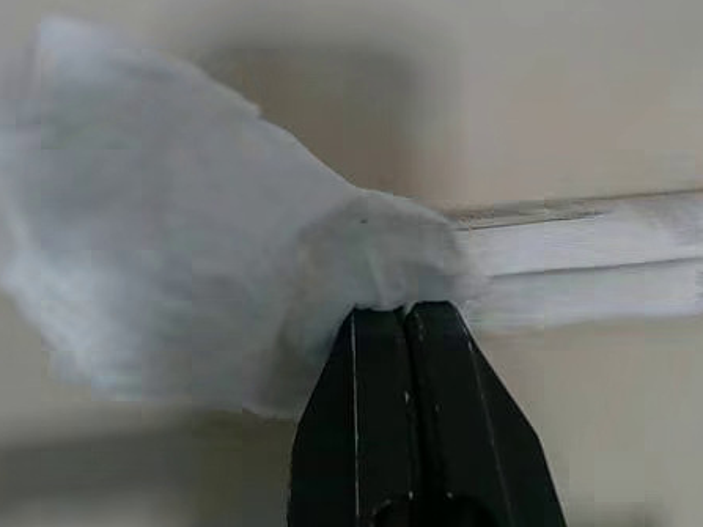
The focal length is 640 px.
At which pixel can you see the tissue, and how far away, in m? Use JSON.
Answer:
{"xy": [172, 257], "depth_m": 0.086}

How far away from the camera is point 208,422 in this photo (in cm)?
9.5

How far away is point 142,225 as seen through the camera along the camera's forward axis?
87mm

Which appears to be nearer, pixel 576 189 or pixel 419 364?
pixel 419 364

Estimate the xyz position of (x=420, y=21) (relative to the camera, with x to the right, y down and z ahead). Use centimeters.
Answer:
(1.2, -4.2, 10.7)

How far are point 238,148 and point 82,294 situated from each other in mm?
30

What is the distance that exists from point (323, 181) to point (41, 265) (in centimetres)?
4.2

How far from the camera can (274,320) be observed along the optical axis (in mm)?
88

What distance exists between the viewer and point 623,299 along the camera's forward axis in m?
0.111

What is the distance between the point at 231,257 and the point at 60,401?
35 mm

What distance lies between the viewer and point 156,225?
87 mm

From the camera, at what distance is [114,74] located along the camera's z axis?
87 mm

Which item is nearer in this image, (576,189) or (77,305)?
(77,305)

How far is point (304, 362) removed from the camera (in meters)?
0.091

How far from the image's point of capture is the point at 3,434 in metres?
0.095

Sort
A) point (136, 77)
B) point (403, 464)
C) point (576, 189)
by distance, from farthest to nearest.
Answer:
point (576, 189), point (136, 77), point (403, 464)

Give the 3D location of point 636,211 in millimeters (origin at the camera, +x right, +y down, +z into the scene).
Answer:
(50, -9, 111)

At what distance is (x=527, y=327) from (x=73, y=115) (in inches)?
3.05

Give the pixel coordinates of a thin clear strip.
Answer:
[642, 249]
